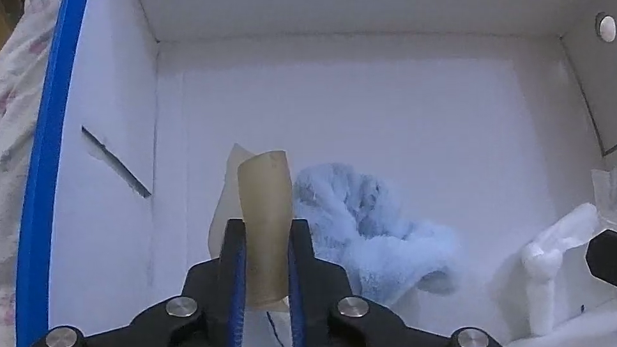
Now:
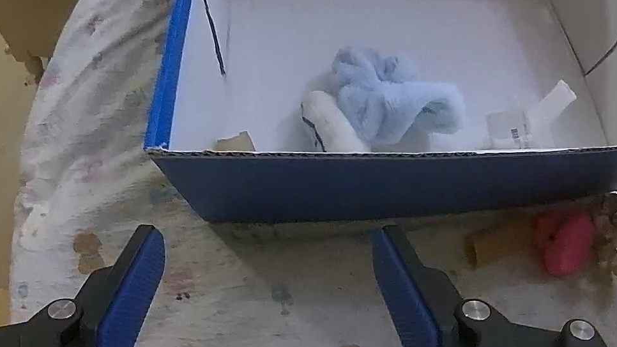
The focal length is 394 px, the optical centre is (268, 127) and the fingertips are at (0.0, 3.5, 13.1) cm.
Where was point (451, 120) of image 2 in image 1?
[449, 287]
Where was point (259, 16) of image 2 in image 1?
[193, 98]
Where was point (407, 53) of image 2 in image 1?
[388, 167]
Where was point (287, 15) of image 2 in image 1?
[231, 98]
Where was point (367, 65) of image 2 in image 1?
[336, 205]
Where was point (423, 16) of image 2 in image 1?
[411, 91]
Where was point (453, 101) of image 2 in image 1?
[453, 266]
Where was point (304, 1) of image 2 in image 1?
[255, 75]
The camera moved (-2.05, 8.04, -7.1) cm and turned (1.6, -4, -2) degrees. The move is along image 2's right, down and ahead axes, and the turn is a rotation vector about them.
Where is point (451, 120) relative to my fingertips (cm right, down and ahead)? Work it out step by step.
Same point in image 1: (449, 287)
Lens distortion: too large to triangulate
Estimated depth: about 21.1 cm
Right of the camera: about 10.6 cm
Down from the camera: about -0.4 cm
From the fingertips = (right, down, depth) - fingertips = (10.6, -0.4, 21.1) - (0.0, 3.5, 13.1) = (10.6, -3.9, 8.0) cm
Between the fingers? no
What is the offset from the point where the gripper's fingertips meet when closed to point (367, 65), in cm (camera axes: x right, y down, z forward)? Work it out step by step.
Same point in image 1: (336, 205)
Lens distortion: small
Without the rotation = (336, 205) rotated by (-1.6, 4, 2) degrees = (362, 221)
Shift in y = 221 - 65 = 156 px
Pixels from centre = 221 - 127 = 94 px
Depth = (focal length * move down - pixels from centre * move ahead) / shift = (394 * 8.04 - 94 * (-7.1)) / 156 = (3167.76 - (-667.4)) / 156 = 3835.16 / 156 = 24.6 cm
Right of the camera: about 6.4 cm
Down from the camera: about -4.0 cm
From the fingertips = (right, down, depth) - fingertips = (6.4, -4.0, 24.6) - (0.0, 3.5, 13.1) = (6.4, -7.5, 11.5) cm
Between the fingers? no
